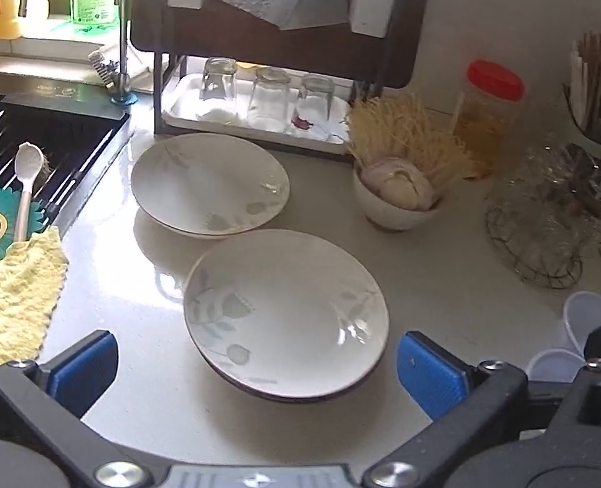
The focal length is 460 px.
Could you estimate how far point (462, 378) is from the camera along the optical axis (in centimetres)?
10.6

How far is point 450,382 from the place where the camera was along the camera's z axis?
11.0 centimetres

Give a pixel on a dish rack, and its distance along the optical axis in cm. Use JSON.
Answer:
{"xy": [279, 24], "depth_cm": 52.7}

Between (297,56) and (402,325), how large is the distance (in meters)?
0.381

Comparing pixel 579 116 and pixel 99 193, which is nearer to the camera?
pixel 99 193

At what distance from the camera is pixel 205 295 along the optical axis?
422mm

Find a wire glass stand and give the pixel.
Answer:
(553,217)

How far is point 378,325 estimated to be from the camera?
0.416m

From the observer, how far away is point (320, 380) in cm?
39.5

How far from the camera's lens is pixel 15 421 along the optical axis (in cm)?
7.0

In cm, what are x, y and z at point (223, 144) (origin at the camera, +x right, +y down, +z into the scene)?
(-9.9, -12.9, 58.8)

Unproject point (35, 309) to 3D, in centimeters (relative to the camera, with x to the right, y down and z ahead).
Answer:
(-25.6, 6.6, 39.7)

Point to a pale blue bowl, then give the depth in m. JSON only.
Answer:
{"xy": [593, 314], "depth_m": 0.508}

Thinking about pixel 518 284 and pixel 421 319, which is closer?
pixel 421 319

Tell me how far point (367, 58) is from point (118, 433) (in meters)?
0.527

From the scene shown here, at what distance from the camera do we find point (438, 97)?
2.375ft

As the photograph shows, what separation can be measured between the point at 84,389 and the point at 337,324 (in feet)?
1.144

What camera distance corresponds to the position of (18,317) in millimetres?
386

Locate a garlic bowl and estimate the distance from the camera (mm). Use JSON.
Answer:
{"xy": [397, 198], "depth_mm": 509}

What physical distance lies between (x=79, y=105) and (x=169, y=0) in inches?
10.22

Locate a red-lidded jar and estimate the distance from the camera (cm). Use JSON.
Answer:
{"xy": [487, 111], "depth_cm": 64.0}

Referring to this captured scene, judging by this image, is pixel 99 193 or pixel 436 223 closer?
pixel 99 193
